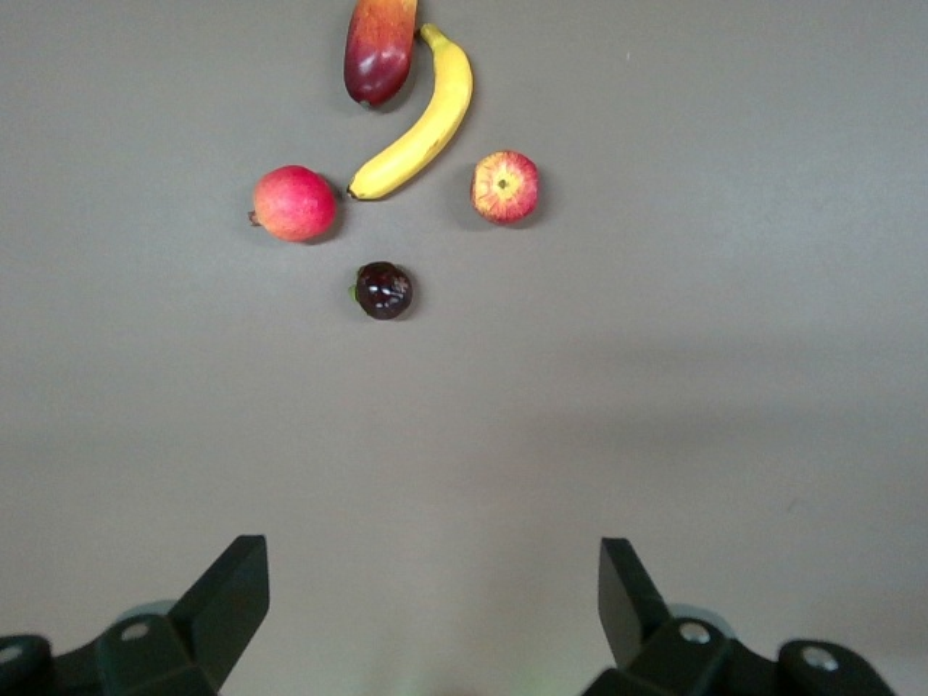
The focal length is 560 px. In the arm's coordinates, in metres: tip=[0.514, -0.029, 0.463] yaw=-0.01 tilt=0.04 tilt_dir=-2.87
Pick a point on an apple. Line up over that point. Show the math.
Apple: pixel (503, 187)
Where the gripper would land: (474, 369)
Error right in the picture ≈ 0.033 m
Error up in the picture ≈ 0.184 m
Picture right, in the arm's axes = (cos(yaw), sin(yaw)) = (cos(-0.01), sin(-0.01)) = (1.000, -0.010)
Picture up, in the arm's axes = (-sin(yaw), cos(yaw)) = (0.010, 1.000)
Move = error right · picture right + error up · picture up = 0.033 · (1.000, -0.010) + 0.184 · (0.010, 1.000) = (0.035, 0.184) m
Target = tip + move = (0.514, -0.029) + (0.035, 0.184) = (0.549, 0.155) m
Length of the move = √(0.035² + 0.184²) = 0.187 m
Lined up before moving (within 0.02 m)? 0.187 ≥ 0.02, so no
